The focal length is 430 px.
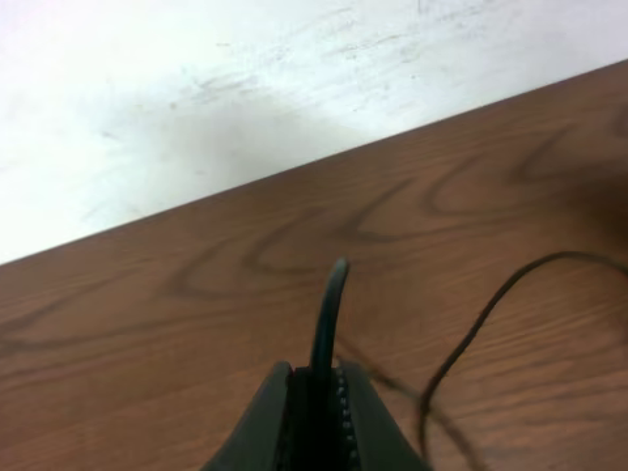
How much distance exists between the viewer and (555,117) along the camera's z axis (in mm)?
496

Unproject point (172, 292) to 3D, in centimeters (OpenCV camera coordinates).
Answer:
(-15.3, 6.1, 45.9)

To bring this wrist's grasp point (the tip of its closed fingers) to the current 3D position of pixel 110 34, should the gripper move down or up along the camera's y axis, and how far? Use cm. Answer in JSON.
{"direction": "up", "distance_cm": 18.5}

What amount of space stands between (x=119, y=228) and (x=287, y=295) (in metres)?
0.225

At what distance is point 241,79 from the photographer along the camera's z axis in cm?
38.5

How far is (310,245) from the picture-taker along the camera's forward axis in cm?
46.2

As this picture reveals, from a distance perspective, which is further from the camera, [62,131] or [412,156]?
[412,156]

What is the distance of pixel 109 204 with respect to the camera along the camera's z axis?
47.3cm

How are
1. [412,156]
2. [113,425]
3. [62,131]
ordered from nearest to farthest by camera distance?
[62,131] → [113,425] → [412,156]

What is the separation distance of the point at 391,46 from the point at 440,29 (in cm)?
4.9

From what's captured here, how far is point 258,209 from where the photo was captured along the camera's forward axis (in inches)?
19.38

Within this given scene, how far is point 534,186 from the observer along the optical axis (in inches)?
18.01

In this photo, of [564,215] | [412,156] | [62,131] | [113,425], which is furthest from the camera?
[412,156]

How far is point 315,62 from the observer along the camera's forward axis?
0.393 m

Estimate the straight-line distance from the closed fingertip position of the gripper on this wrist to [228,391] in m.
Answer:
0.339

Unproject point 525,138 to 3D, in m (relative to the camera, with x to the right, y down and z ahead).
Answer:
(0.244, -0.113, 0.487)

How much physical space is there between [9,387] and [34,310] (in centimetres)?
8.2

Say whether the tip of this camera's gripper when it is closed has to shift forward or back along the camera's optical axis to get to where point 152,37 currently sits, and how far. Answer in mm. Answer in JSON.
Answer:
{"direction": "forward", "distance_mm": 233}

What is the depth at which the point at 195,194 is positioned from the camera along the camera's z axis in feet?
1.644

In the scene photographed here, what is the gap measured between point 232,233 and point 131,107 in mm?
168

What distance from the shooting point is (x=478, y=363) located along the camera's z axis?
38.5cm

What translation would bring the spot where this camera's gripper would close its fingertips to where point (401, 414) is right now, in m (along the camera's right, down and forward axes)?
(0.077, 0.124, 0.279)

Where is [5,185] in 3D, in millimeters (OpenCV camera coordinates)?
(-297, -48, 409)

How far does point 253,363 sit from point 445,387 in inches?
7.12

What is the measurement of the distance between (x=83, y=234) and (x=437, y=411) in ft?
1.422

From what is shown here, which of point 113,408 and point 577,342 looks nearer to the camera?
point 577,342

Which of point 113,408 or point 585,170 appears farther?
point 585,170
